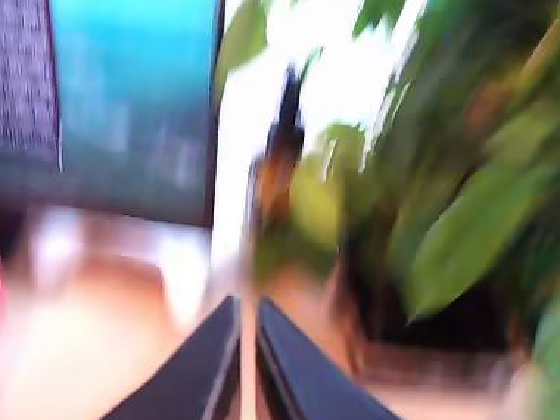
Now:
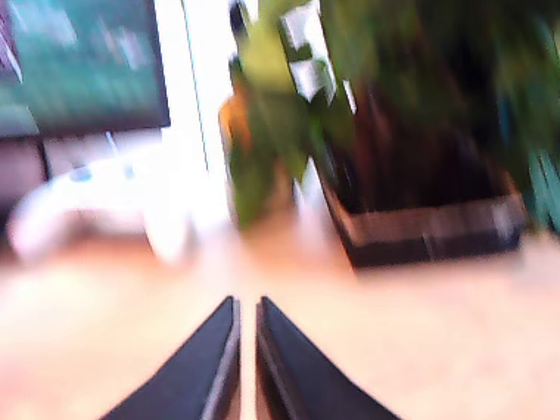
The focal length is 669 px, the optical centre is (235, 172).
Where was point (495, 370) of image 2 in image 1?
out of view
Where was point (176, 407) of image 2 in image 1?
on the gripper
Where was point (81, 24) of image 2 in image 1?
[138, 129]
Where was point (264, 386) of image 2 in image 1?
on the gripper
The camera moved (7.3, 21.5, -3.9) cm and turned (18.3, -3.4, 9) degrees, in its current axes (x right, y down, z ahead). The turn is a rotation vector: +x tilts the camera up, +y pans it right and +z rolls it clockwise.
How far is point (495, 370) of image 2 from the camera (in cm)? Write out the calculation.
Match in image 1: out of view, so can't triangulate
Depth by eye: about 36.7 cm
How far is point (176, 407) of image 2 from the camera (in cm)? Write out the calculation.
Match in image 1: it moves with the camera, so can't triangulate
Depth by eye: about 8.8 cm
